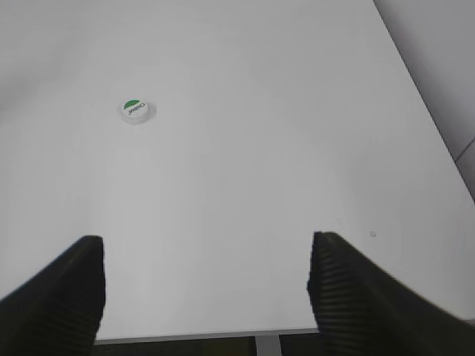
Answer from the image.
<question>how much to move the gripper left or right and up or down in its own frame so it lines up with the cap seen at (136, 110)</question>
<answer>Left 3.0 in, then down 1.7 in</answer>
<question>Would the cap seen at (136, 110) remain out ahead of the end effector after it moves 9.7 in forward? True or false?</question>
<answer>True</answer>
